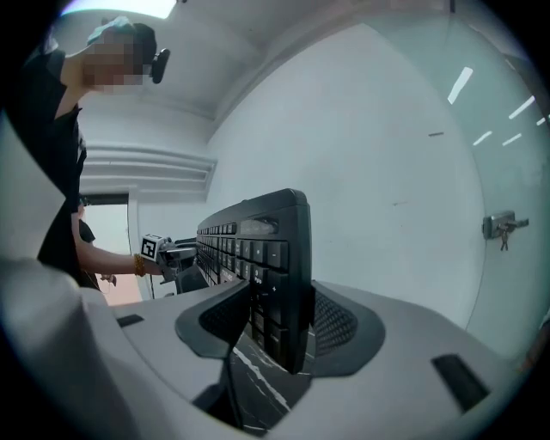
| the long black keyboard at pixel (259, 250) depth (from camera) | 100 mm |
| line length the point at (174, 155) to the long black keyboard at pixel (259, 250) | 1681 mm |
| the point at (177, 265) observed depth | 336 mm |
